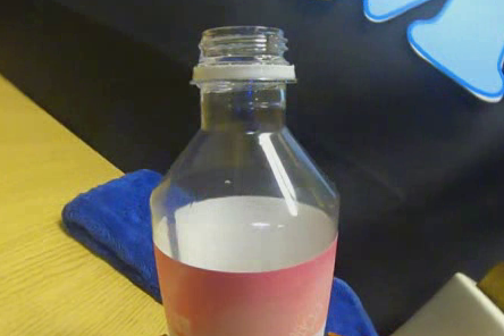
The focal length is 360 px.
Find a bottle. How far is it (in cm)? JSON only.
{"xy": [245, 199], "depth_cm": 8.8}
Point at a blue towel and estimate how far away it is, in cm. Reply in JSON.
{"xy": [109, 213], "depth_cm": 31.2}
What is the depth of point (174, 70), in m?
0.439
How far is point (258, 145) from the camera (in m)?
0.094
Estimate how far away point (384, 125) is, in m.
0.406
